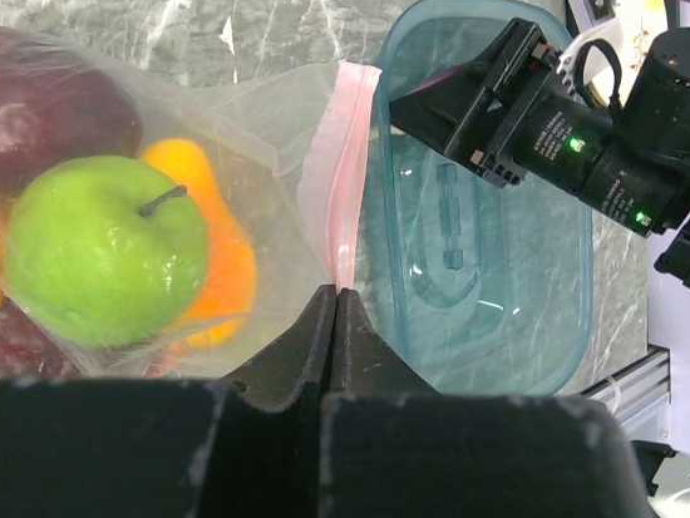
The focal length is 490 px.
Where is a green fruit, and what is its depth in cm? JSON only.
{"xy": [107, 256], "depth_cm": 20.1}
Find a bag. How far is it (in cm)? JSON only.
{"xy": [154, 225], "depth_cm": 22.1}
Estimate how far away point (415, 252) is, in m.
0.470
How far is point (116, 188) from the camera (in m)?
0.216
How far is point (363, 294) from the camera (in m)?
0.440
